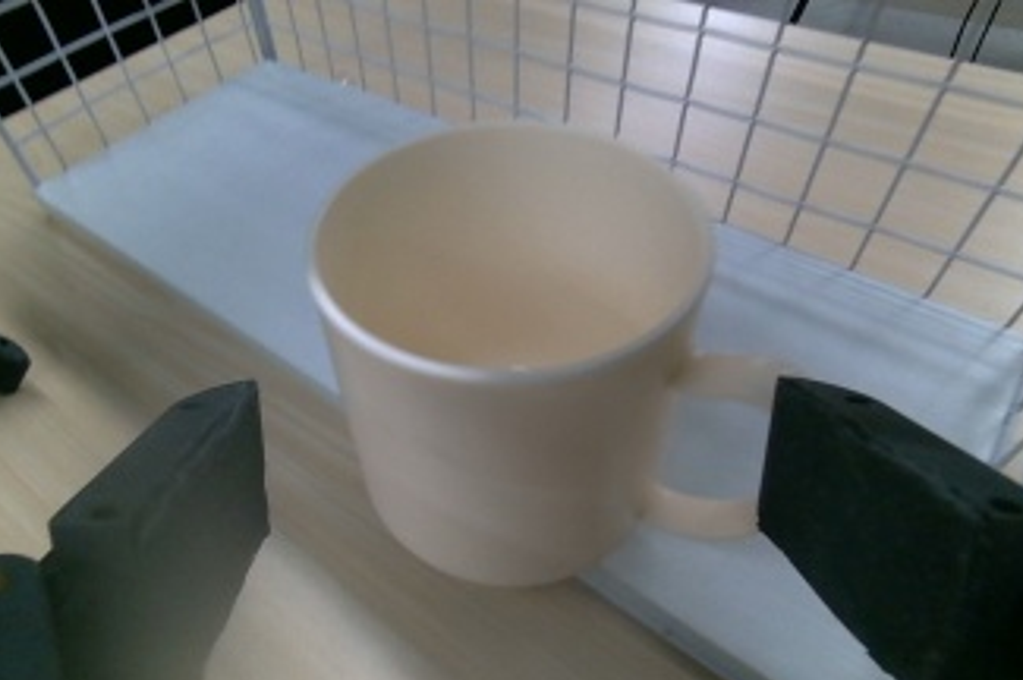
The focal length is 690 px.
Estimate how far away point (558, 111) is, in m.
0.357
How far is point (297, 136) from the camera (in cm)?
34.2
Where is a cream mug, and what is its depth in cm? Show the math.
Location: (511, 272)
Edge pixels: (486, 126), (606, 554)
Apparent size = √((606 − 486)² + (554 − 126)²) = 445 px
True size ≈ 11.1 cm
Depth = focal length × true size / apparent size = 690 × 11.1 / 445 = 17.2 cm
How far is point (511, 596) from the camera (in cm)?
19.9
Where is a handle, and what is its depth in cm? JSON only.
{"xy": [719, 376], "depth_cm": 13.3}
